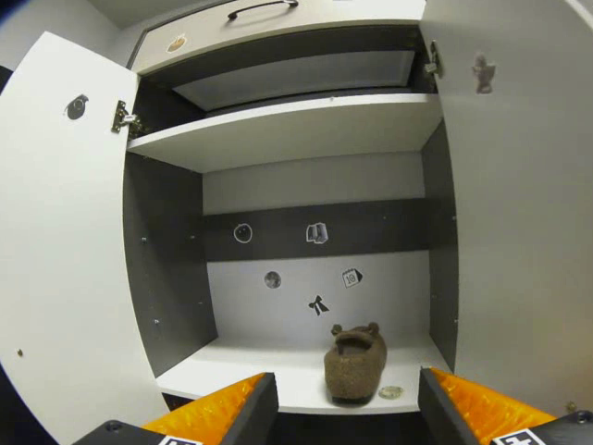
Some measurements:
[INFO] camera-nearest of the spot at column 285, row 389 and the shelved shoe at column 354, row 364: The shelved shoe at column 354, row 364
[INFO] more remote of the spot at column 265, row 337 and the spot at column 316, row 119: The spot at column 265, row 337
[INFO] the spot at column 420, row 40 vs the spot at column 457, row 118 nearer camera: The spot at column 457, row 118
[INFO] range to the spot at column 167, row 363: 454 mm
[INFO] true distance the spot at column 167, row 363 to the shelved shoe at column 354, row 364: 350 mm
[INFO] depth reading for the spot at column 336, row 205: 627 mm
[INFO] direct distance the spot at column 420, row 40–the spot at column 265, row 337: 741 mm
